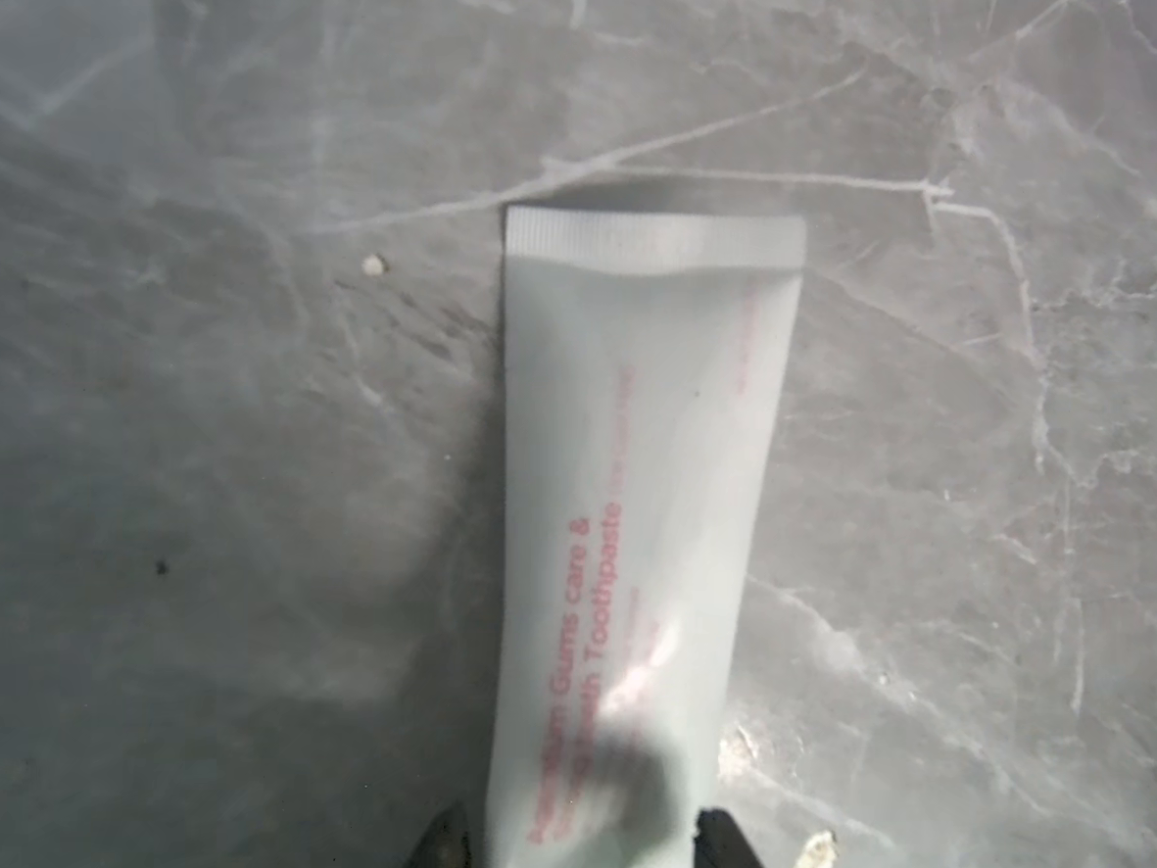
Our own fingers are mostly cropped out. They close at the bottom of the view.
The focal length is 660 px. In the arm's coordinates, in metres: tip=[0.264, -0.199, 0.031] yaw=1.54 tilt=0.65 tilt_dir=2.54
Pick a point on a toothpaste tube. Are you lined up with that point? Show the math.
Toothpaste tube: at (640, 452)
Spot straight below the gripper: (589, 831)
Offset right in the image ≈ 0.008 m
Offset up in the image ≈ 0.054 m
Image right, in the arm's axes = (cos(yaw), sin(yaw)) = (cos(1.54), sin(1.54)) = (0.031, 1.000)
Image up, in the arm's axes = (-sin(yaw), cos(yaw)) = (-1.000, 0.031)
Move = offset right · image right + offset up · image up = 0.008 · (0.031, 1.000) + 0.054 · (-1.000, 0.031) = (-0.054, 0.010) m
Goal = tip + move = (0.264, -0.199) + (-0.054, 0.010) = (0.210, -0.189) m
Length of the move = √((-0.054)² + 0.010²) = 0.055 m
Lined up (within 0.02 m)? 0.055 ≥ 0.02, so no
